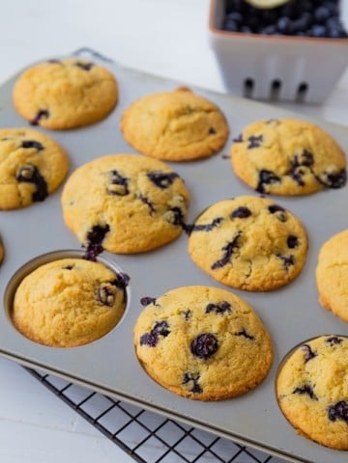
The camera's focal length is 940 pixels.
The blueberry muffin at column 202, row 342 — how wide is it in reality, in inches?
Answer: 3.0
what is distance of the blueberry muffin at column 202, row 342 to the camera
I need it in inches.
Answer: 20.0
